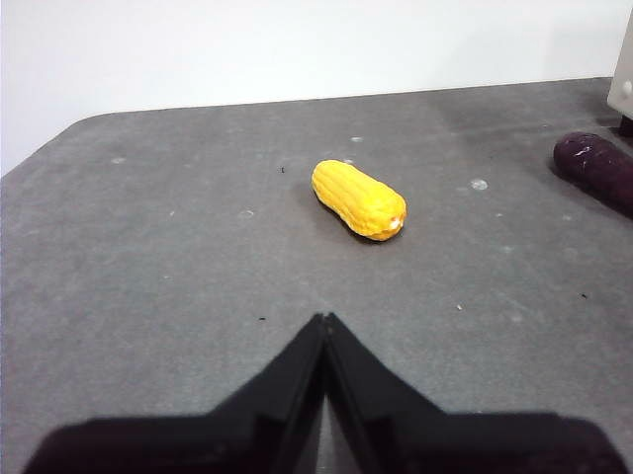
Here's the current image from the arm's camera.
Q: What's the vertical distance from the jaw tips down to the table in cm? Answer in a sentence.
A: The tips are 12.0 cm up.
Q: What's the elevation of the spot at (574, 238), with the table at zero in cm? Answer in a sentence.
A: Its height is 0.0 cm.
